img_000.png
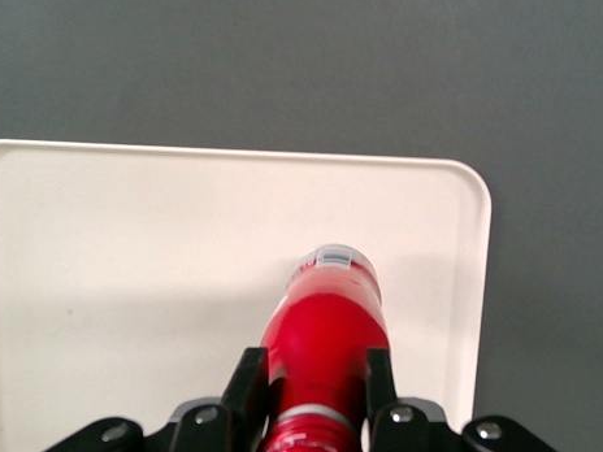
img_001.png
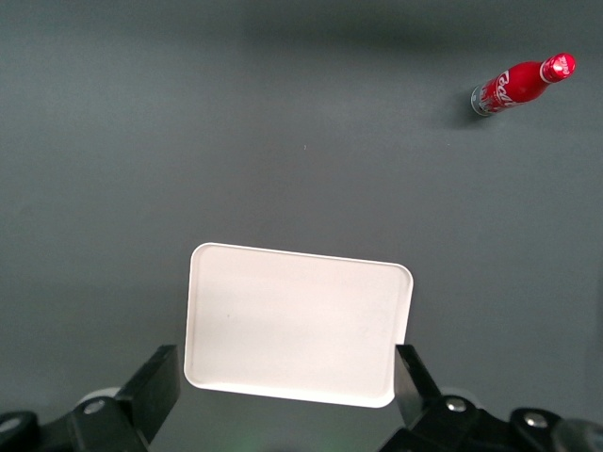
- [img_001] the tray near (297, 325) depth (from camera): 62 centimetres
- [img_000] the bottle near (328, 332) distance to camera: 16 centimetres
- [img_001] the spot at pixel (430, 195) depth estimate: 60 centimetres
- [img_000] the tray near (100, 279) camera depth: 38 centimetres
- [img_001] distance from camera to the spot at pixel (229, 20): 56 centimetres
